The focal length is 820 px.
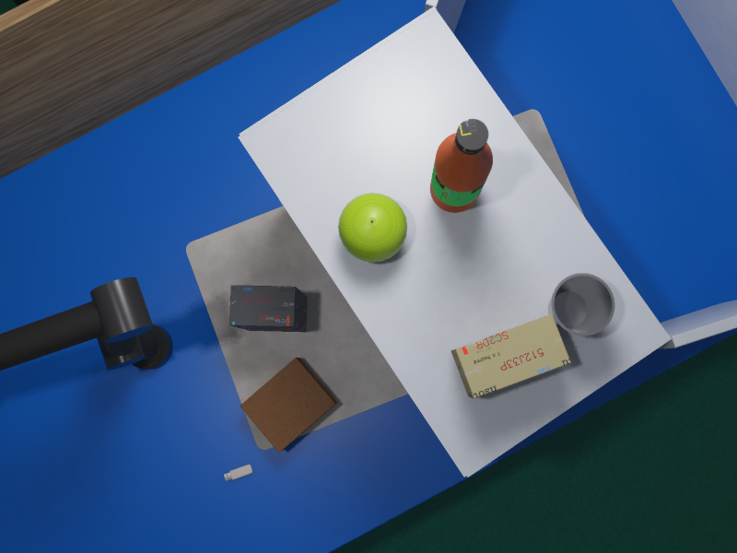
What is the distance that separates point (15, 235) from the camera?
1.47m

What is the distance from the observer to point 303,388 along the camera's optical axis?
135.6cm

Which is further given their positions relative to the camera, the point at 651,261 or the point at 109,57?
the point at 651,261

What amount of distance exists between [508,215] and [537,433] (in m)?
0.54

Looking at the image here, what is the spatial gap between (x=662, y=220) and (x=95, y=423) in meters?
1.04

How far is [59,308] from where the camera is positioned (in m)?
1.45

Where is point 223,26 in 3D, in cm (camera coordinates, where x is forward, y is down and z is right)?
(136.5, -41.5, -24.1)

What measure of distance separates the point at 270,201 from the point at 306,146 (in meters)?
0.46

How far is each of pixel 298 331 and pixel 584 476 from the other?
1.02 meters

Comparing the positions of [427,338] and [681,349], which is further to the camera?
[681,349]

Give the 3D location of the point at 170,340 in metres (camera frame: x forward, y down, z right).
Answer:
(1.422, 0.111, -0.341)

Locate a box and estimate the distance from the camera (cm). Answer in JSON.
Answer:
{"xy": [268, 308], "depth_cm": 125.8}

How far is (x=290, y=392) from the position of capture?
1.36 meters

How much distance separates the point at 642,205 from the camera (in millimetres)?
1435

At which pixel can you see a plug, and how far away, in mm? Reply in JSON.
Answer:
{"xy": [239, 472], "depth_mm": 1397}

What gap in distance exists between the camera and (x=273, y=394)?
1357mm

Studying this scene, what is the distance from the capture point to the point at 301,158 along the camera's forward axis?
100.7 cm

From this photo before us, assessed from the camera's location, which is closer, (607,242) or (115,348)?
(115,348)

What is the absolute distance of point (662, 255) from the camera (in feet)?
4.67

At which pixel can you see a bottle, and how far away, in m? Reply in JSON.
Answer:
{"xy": [462, 167], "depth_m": 0.823}
